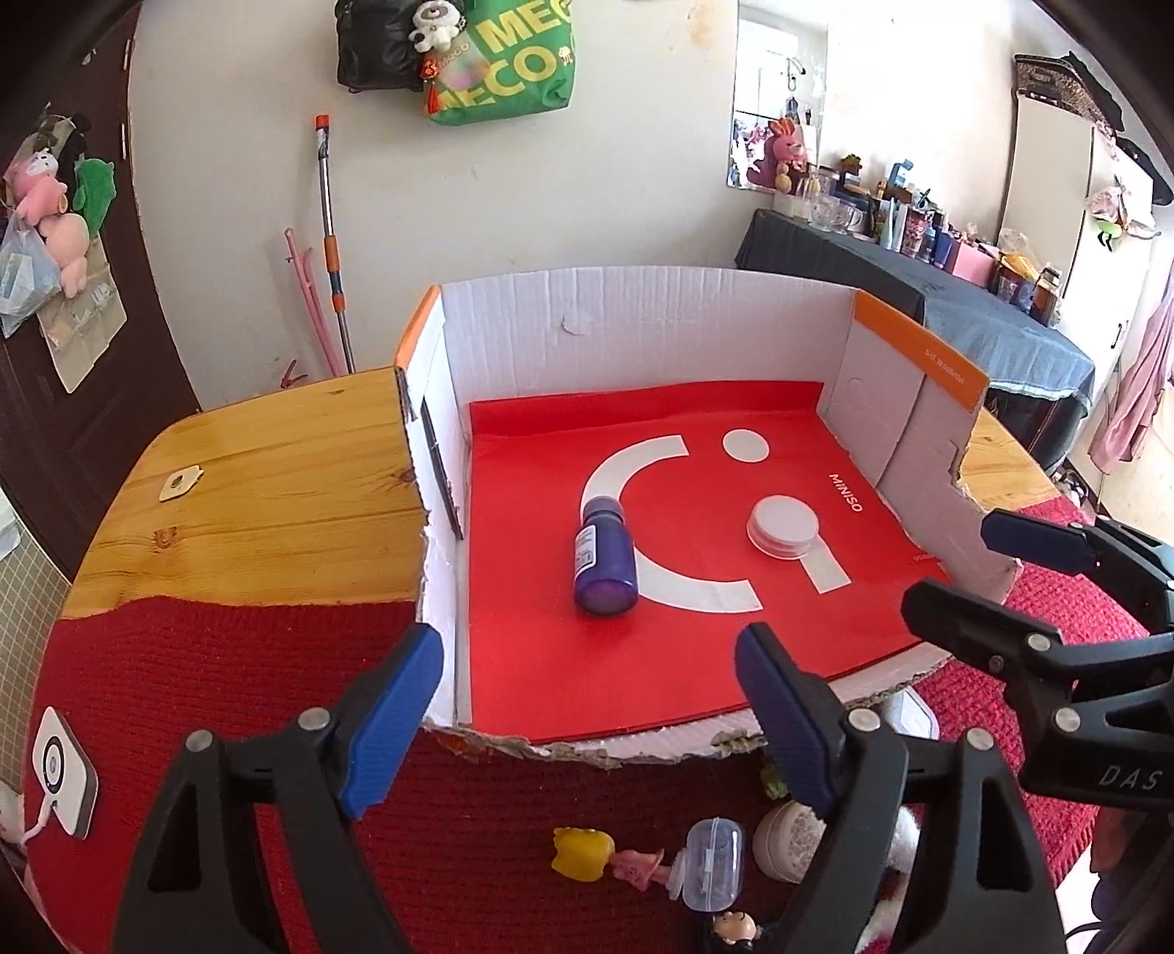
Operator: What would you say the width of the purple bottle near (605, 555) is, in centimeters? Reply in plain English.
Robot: The purple bottle near (605, 555) measures 2.6 centimeters across.
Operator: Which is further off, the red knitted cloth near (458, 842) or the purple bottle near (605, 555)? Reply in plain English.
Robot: Between the red knitted cloth near (458, 842) and the purple bottle near (605, 555), the one lying at greater depth is the purple bottle.
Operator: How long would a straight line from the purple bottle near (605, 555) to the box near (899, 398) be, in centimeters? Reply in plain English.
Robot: The segment joining the purple bottle near (605, 555) and the box near (899, 398) has a length of 21.2 centimeters.
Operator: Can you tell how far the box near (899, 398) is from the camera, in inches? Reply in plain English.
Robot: From the viewpoint of this photo, the box near (899, 398) is 9.0 inches away.
